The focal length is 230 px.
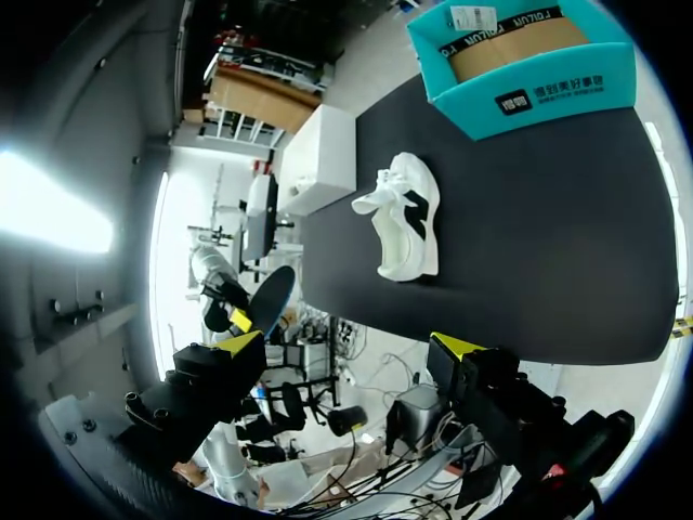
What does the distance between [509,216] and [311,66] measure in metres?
3.81

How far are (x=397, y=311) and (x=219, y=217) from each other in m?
4.63

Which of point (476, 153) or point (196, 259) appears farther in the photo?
point (196, 259)

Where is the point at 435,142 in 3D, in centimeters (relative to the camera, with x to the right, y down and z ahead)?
(20.1, -26.1, 45.5)

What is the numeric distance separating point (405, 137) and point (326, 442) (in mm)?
3216

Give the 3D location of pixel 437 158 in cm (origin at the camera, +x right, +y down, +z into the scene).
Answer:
(20.0, -21.7, 45.3)

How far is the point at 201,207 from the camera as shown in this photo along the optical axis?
4.13m

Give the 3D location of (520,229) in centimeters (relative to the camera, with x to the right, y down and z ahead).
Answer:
(28.9, -4.5, 30.5)

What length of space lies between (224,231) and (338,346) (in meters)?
3.48

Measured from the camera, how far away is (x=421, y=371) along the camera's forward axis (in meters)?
1.17

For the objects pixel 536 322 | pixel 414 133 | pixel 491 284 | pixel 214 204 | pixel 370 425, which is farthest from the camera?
pixel 214 204

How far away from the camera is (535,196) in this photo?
278 millimetres

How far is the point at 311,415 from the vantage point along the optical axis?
100.55 inches

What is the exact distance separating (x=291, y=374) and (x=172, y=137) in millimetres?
5420

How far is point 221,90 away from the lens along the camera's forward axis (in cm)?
237.3

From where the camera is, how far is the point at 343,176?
67.9 centimetres

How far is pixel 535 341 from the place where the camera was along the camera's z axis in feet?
0.86

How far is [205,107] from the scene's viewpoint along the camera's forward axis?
3256mm

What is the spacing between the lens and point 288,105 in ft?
9.52

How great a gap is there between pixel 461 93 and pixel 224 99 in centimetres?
384.5

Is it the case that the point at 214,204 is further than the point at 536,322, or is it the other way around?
the point at 214,204

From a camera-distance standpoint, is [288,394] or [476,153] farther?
[288,394]

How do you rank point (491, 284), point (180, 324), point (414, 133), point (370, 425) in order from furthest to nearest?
point (180, 324) → point (370, 425) → point (414, 133) → point (491, 284)
